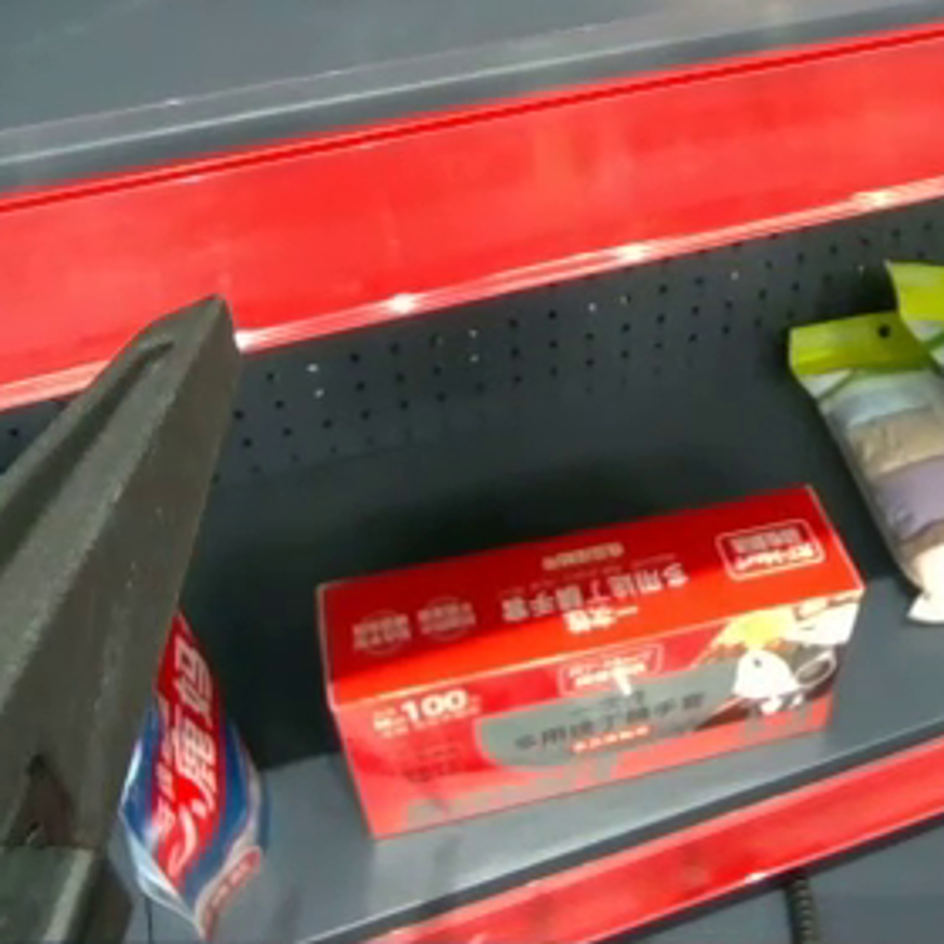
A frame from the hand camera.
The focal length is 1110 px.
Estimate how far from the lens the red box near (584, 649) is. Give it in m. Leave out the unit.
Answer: 0.474
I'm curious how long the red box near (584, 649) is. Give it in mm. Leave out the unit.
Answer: 239
